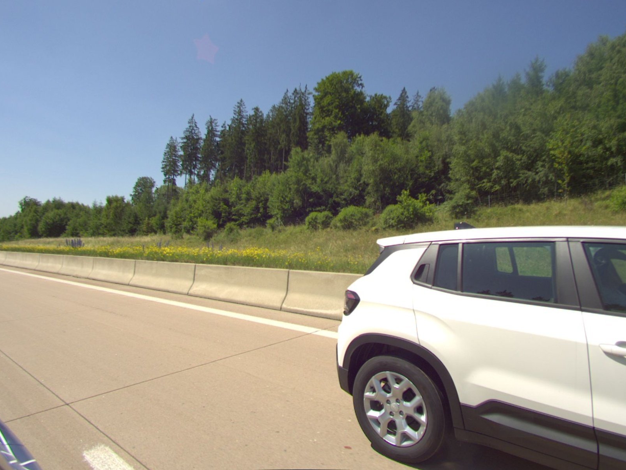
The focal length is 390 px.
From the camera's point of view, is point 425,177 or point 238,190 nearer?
point 425,177

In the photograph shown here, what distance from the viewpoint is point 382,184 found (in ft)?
153

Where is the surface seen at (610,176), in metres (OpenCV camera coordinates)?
(26.84, -5.12, 35.79)

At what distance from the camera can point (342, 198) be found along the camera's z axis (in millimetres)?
48544

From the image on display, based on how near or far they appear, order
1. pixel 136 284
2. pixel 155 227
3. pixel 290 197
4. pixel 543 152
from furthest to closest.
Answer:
pixel 155 227 → pixel 290 197 → pixel 543 152 → pixel 136 284

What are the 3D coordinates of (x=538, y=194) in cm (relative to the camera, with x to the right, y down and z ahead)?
(2006, -351, 3521)

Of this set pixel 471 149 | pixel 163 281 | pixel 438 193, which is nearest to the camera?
pixel 163 281

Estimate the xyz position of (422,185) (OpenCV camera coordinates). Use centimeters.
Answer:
(1285, -570, 4594)

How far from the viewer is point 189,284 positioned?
10.4m

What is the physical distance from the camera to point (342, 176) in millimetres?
51199

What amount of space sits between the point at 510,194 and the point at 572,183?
662 cm

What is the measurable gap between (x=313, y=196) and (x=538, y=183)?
26.4 metres

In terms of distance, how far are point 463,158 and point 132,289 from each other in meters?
35.0

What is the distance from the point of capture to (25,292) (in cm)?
1120

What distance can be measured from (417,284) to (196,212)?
6467 centimetres

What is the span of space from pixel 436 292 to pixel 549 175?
3650 centimetres

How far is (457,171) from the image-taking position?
1542 inches

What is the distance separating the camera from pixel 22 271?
1972cm

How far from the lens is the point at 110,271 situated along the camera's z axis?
540 inches

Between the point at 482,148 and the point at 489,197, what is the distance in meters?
4.60

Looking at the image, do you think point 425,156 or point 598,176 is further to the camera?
point 425,156

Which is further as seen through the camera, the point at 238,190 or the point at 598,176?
the point at 238,190

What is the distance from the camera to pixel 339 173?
51.8m
